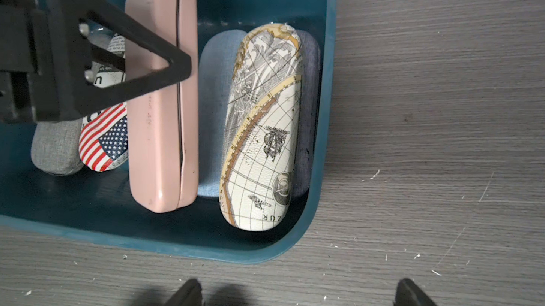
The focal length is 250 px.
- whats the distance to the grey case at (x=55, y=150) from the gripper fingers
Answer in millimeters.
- roughly 311 millimeters
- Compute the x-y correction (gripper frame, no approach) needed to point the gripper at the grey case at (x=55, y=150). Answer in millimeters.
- The sideways and vertical offset from the gripper's axis to the grey case at (x=55, y=150) is 260 millimeters to the left and 32 millimeters down.
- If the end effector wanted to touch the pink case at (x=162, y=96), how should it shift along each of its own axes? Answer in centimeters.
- Using the gripper's own axes, the move from the fingertips to the pink case at (x=162, y=96) is 10 centimeters to the left, 4 centimeters up and 11 centimeters forward.
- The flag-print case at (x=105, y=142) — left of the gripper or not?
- yes
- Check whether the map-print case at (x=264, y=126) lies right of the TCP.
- no
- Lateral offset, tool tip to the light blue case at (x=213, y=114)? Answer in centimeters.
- For the light blue case at (x=213, y=114): 8 centimeters to the left.
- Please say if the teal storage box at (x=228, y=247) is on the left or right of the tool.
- I'm going with left.
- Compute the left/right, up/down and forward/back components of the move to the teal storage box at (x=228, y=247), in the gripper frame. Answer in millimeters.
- The TCP reaches the teal storage box at (x=228, y=247) after a tool-frame translation of 54 millimeters to the left, 51 millimeters down and 67 millimeters forward.
